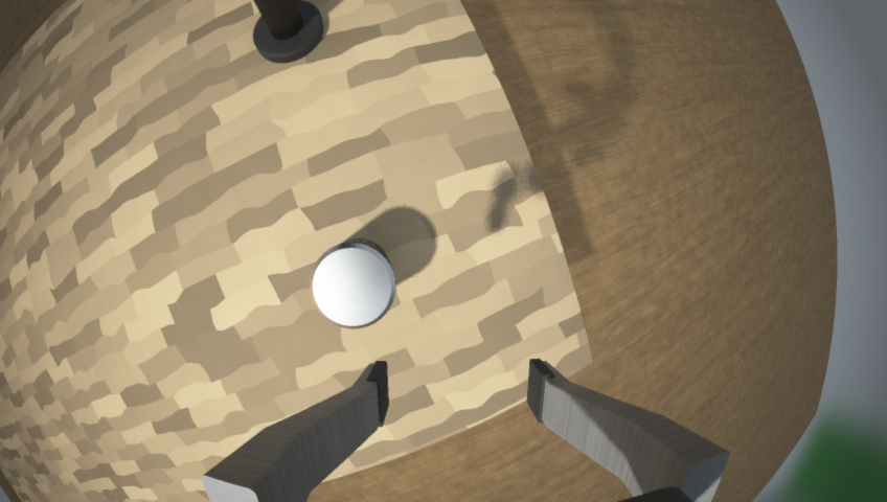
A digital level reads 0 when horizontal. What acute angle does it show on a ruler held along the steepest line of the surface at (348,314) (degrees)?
approx. 0°

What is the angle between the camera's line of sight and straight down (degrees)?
approx. 12°

